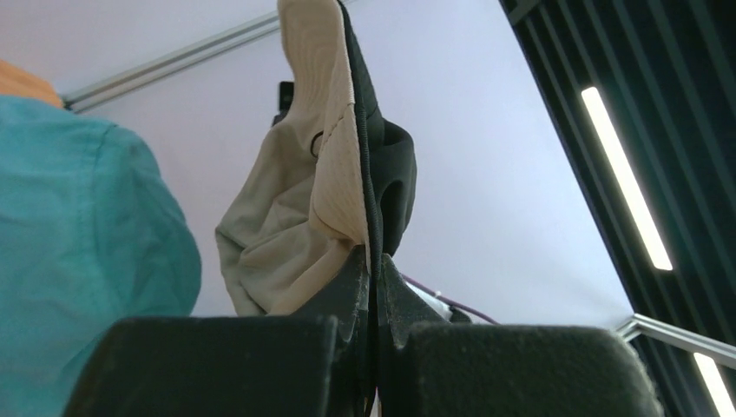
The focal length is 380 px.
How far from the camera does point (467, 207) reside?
0.878 m

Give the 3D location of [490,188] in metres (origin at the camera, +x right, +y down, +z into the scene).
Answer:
(0.274, -0.055, 0.885)

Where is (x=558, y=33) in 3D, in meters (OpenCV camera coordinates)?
(1.081, -1.051, 2.182)

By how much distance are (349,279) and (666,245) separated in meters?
2.694

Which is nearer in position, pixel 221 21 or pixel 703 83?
pixel 221 21

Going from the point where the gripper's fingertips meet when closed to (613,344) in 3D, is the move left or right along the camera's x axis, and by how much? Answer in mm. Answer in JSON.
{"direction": "right", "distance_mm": 23}

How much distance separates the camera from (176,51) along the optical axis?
29.50 inches

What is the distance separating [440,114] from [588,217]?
456 mm

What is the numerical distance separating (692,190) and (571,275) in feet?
4.943

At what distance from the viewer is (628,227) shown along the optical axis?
238.1 centimetres

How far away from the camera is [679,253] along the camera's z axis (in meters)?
2.140

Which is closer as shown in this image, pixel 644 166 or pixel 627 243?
pixel 644 166

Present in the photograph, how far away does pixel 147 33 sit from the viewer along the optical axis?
2.181 feet

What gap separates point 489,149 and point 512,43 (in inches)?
10.37

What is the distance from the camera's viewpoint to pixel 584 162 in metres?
2.469

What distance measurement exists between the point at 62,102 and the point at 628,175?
2.563m

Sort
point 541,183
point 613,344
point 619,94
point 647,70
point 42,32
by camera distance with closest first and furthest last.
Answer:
1. point 613,344
2. point 42,32
3. point 541,183
4. point 647,70
5. point 619,94

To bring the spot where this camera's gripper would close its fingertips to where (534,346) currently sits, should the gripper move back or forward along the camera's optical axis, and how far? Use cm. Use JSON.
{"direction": "back", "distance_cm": 11.6}

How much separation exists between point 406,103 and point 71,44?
0.620 m

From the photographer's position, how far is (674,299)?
7.630 ft

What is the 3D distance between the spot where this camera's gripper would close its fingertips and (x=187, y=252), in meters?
0.116

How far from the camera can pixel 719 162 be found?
170.6 cm

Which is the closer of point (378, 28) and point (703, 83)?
point (378, 28)

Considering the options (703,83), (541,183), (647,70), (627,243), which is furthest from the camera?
(627,243)

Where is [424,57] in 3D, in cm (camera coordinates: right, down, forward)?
(11.5, -35.4, 85.7)

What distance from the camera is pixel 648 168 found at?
2085mm

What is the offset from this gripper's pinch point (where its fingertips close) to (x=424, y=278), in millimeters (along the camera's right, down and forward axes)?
(116, 134, 714)
